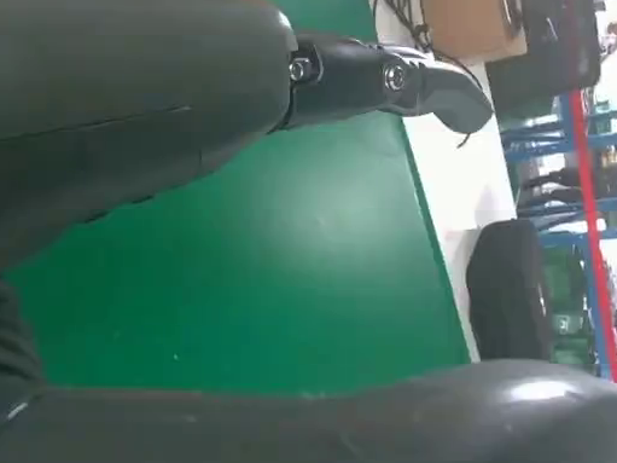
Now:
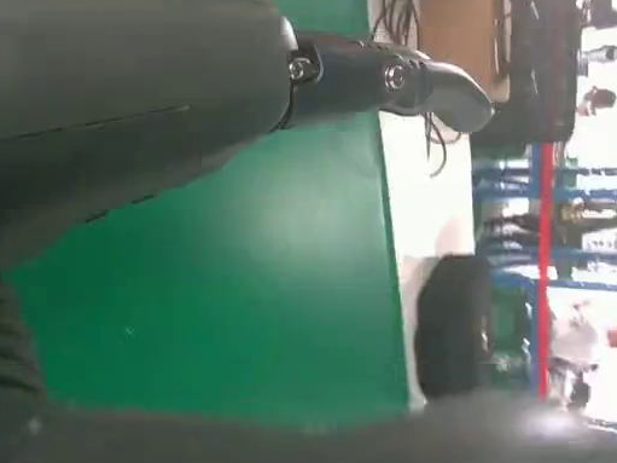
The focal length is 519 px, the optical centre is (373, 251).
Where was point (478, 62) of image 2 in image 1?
[489, 20]
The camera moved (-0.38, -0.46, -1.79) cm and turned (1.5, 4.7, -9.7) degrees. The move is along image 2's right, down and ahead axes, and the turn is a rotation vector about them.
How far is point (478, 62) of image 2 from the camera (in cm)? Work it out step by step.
Same point in image 1: (489, 20)
Lens distortion: small
Corrected for the turn = (489, 20) rotated by (-1.5, -4.7, 9.7) degrees = (479, 58)
Parallax in y = 58 - 62 = -4 px, too small to triangulate
Depth ≈ 82.3 cm
